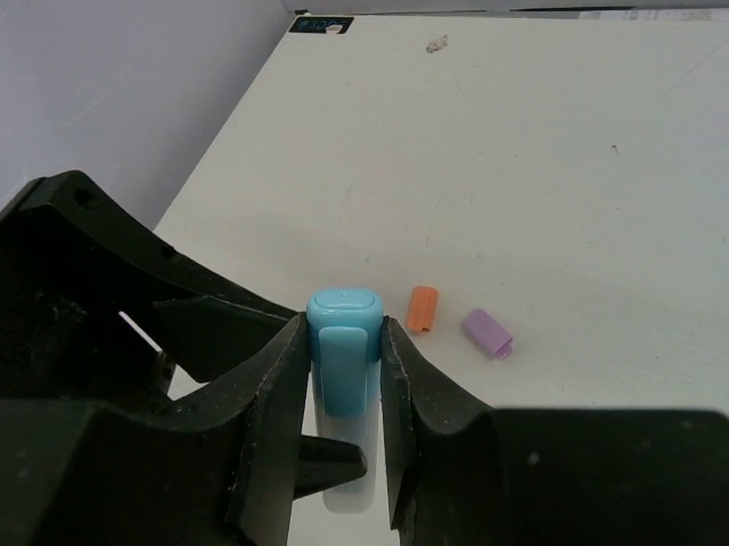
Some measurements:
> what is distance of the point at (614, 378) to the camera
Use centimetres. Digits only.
34.0
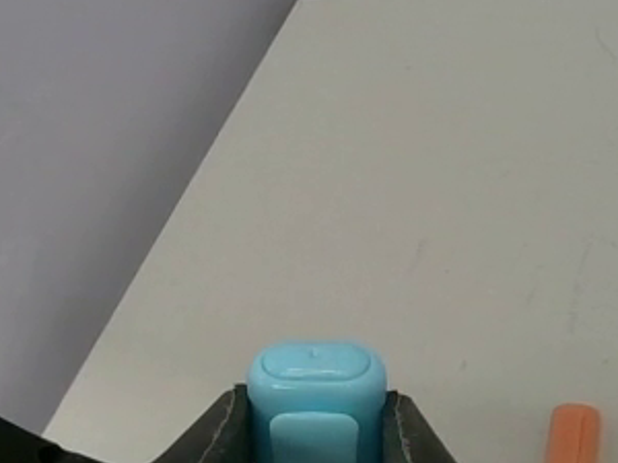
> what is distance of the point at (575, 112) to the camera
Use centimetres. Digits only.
50.6
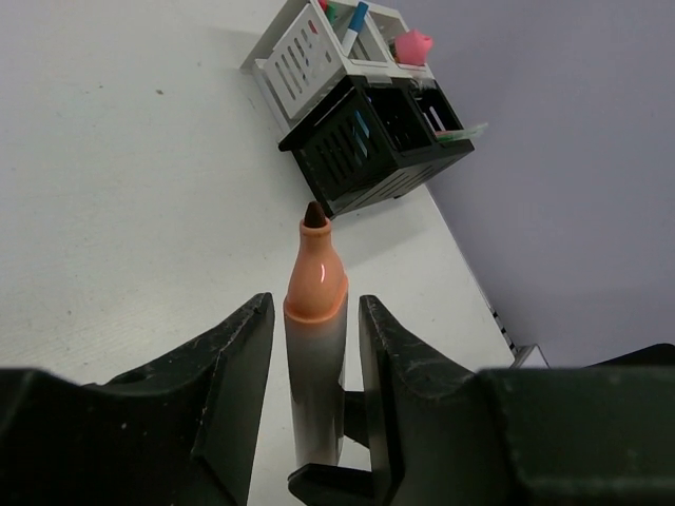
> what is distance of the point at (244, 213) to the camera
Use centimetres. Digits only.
42.4
